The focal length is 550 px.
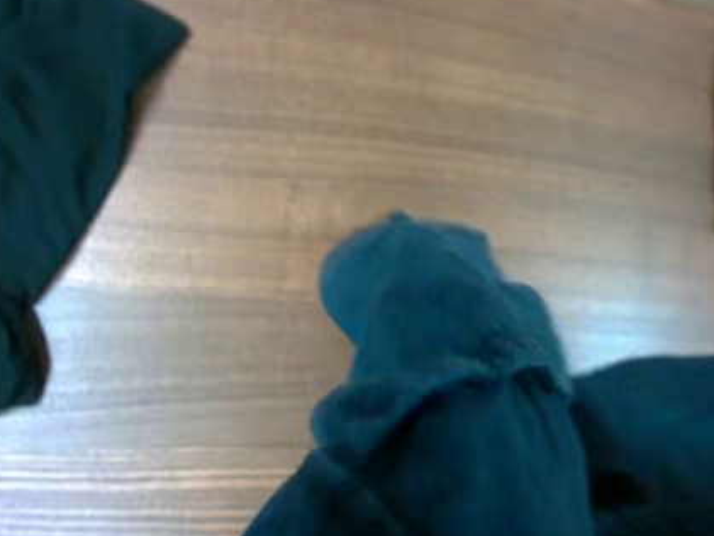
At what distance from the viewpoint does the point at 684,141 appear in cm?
58.8

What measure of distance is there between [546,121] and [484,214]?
0.427 feet

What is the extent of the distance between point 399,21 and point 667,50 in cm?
33.0

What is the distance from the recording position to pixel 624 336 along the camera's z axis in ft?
1.735

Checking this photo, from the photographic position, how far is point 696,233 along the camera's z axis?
1.869 ft

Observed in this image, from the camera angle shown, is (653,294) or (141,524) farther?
(653,294)

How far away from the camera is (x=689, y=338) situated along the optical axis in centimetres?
54.5

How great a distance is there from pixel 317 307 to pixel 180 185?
150 millimetres

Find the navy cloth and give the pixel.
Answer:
(457, 445)

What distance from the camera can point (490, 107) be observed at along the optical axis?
1.777ft

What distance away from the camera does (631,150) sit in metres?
0.570

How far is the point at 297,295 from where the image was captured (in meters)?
0.472

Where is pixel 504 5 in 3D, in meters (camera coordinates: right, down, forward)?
(0.157, -0.278, 0.566)

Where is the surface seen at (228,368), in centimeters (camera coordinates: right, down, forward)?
(-10.0, 8.0, 45.2)

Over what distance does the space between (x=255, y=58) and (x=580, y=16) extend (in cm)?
36.1

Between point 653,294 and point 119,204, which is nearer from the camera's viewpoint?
point 119,204

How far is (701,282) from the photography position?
1.839 feet

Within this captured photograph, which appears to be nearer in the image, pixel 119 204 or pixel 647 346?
pixel 119 204
